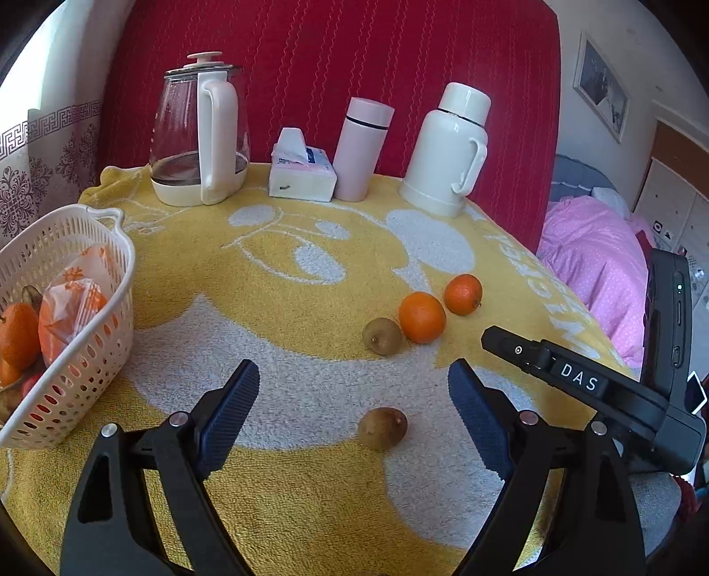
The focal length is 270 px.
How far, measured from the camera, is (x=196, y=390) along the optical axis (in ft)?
0.466

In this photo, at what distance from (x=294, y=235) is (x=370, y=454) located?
0.728 feet

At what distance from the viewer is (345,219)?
337 mm

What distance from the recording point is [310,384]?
16.9 cm

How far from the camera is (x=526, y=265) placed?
1.301 feet

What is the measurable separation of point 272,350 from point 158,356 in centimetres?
8.4

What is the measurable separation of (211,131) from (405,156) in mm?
683

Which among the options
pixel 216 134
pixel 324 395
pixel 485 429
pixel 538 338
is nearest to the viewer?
pixel 485 429

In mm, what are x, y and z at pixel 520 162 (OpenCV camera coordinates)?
(687, -521, 865)

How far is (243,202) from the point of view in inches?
13.12

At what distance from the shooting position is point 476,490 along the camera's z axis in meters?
0.126

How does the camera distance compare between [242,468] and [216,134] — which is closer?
[242,468]

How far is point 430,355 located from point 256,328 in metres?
0.139

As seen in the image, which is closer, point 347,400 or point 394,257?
point 347,400

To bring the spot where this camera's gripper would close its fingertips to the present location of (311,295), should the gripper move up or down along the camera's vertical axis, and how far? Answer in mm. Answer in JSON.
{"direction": "up", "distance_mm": 31}

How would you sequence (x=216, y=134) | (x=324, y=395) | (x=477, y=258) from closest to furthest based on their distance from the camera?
(x=324, y=395) → (x=216, y=134) → (x=477, y=258)

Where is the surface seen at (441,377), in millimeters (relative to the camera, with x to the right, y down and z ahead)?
(70, 68, 197)

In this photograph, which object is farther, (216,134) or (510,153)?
(510,153)

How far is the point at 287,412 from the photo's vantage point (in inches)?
5.91

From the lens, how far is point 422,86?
0.666m

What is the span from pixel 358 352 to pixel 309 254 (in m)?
0.118

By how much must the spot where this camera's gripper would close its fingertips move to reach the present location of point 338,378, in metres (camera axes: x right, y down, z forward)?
(-0.009, 0.025, 0.048)

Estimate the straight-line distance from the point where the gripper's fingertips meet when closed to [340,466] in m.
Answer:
0.066

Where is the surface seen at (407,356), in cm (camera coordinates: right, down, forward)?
(4.4, 5.2, 20.6)

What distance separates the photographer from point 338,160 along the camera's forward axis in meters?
0.377

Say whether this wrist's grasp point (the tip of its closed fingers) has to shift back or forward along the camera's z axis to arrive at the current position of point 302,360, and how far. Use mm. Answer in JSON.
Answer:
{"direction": "forward", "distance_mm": 51}

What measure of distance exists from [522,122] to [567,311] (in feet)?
3.014
